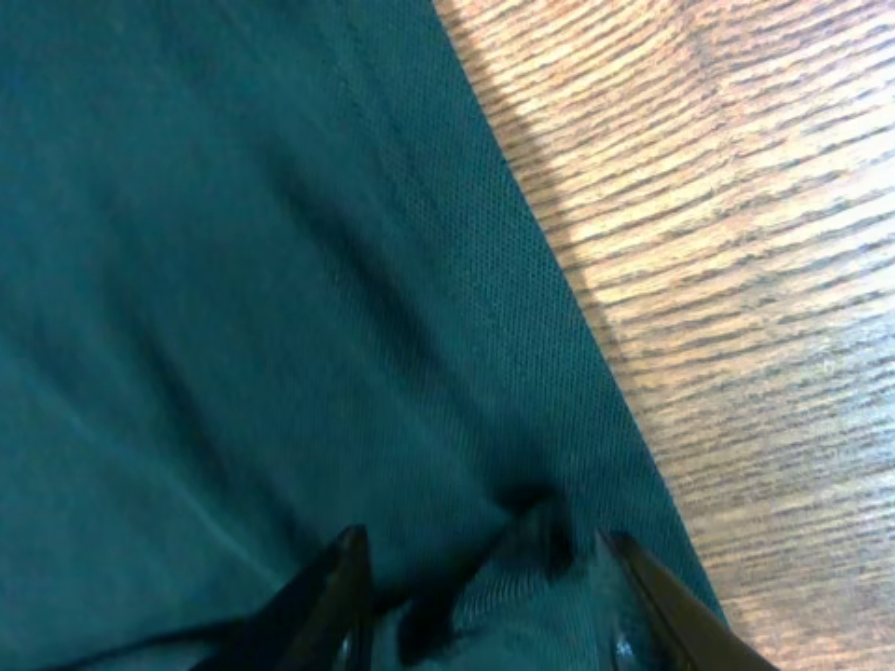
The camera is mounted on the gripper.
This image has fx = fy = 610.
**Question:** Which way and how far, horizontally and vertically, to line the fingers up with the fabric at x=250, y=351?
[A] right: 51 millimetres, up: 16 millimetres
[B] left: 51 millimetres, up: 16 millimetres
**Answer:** [B] left: 51 millimetres, up: 16 millimetres

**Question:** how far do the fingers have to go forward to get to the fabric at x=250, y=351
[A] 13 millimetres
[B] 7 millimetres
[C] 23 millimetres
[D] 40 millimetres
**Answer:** [D] 40 millimetres

